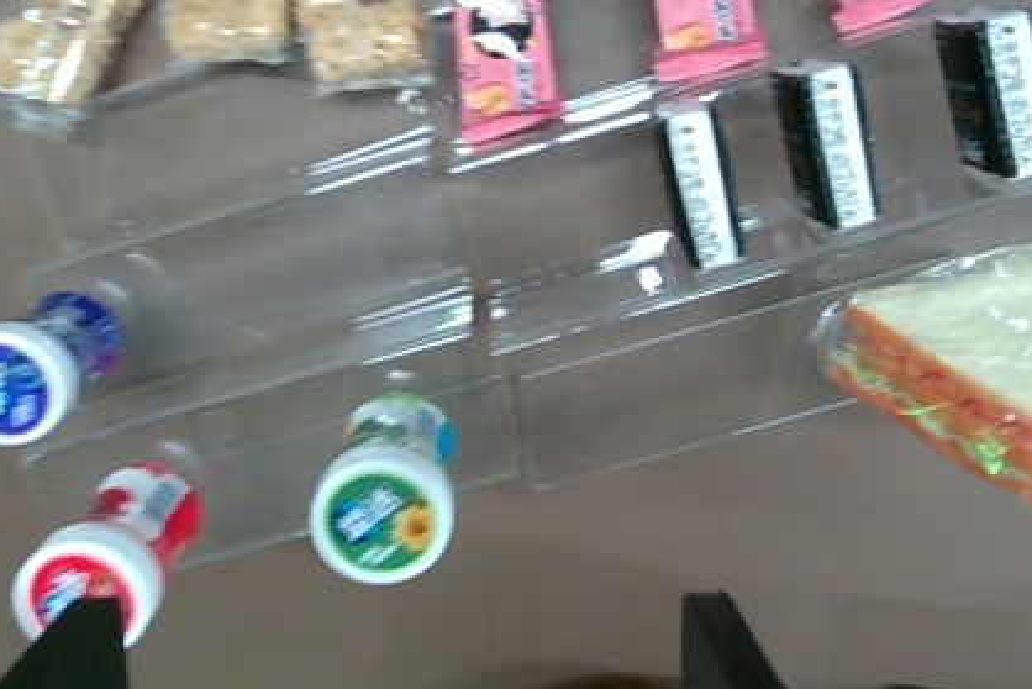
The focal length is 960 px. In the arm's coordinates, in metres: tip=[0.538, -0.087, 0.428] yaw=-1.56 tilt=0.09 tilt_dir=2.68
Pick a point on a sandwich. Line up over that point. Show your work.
Sandwich: pixel (1008, 351)
Where the gripper would land: (488, 218)
Offset right in the image ≈ 0.211 m
Offset up in the image ≈ -0.024 m
Image right, in the arm's axes = (cos(yaw), sin(yaw)) = (cos(-1.56), sin(-1.56)) = (0.011, -1.000)
Image up, in the arm's axes = (-sin(yaw), cos(yaw)) = (1.000, 0.011)
Move = offset right · image right + offset up · image up = 0.211 · (0.011, -1.000) + (-0.024) · (1.000, 0.011) = (-0.022, -0.211) m
Target = tip + move = (0.538, -0.087) + (-0.022, -0.211) = (0.516, -0.298) m
Distance to move = √((-0.022)² + (-0.211)²) = 0.212 m
Already lined up (within 0.02 m)? 0.212 ≥ 0.02, so no
